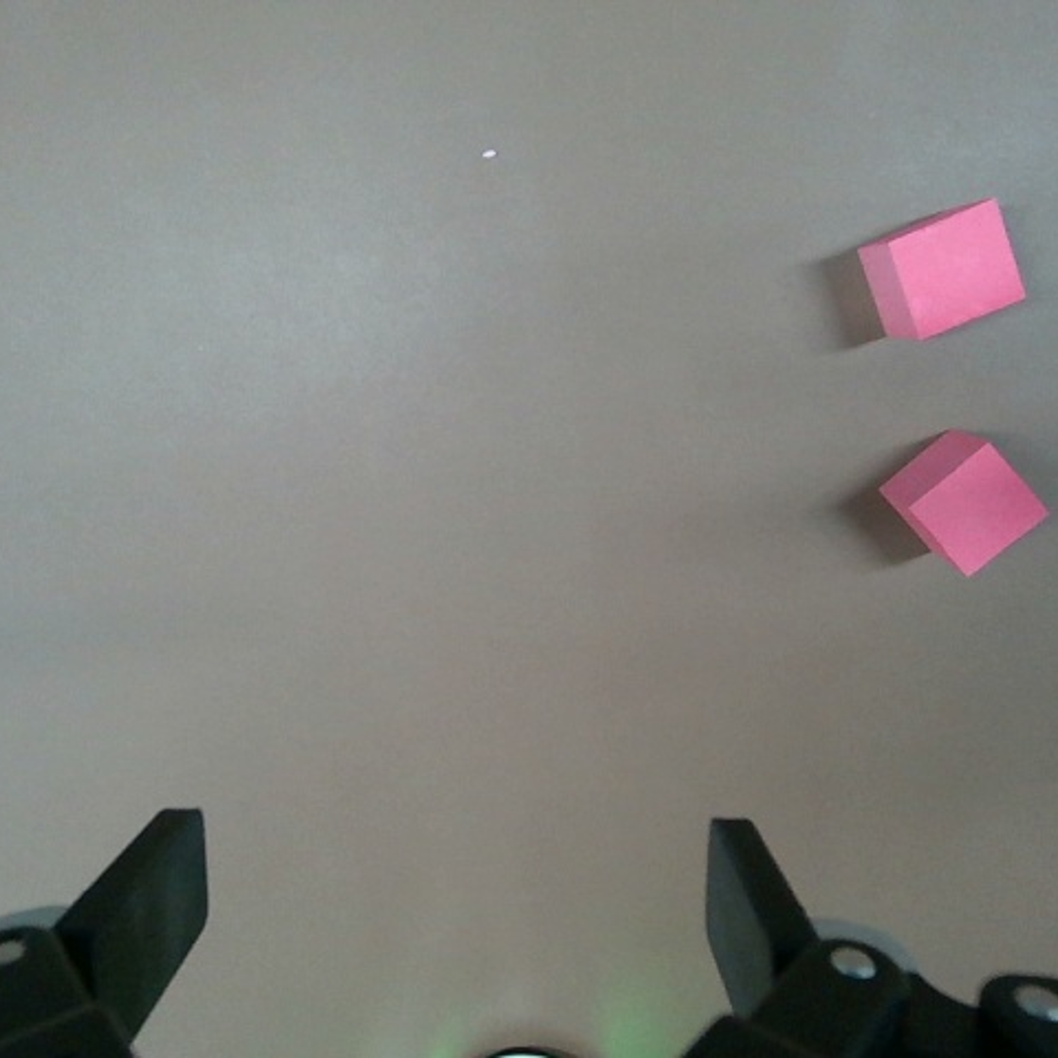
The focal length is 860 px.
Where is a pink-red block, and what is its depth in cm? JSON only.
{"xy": [957, 494], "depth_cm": 50.9}
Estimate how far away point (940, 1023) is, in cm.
10.1
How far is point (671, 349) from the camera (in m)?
0.560
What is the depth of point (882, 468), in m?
0.567
